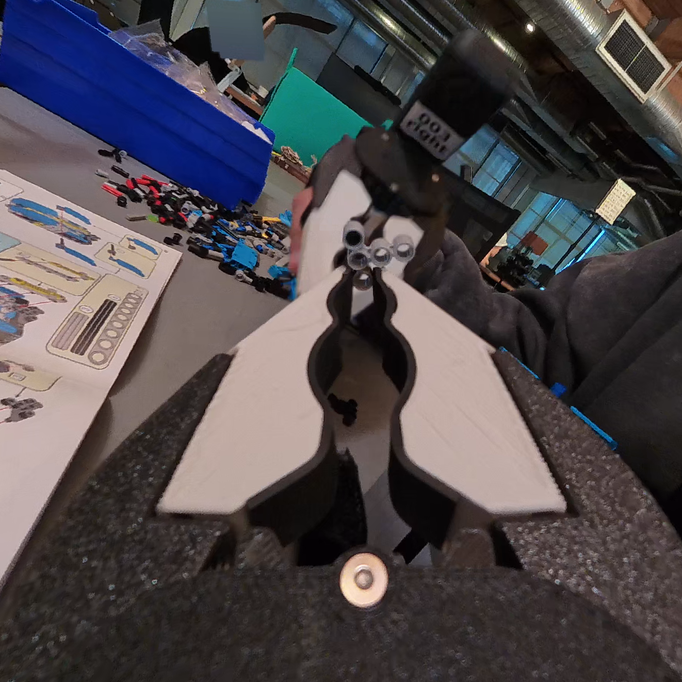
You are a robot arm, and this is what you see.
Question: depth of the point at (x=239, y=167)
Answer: 0.501 meters

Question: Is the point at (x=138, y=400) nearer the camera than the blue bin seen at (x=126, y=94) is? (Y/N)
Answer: Y

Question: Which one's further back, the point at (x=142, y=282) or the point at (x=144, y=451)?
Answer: the point at (x=142, y=282)

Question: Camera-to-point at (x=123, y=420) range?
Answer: 0.196 meters

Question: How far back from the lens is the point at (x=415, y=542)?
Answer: 0.230 meters

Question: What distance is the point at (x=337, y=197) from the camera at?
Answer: 0.235 meters

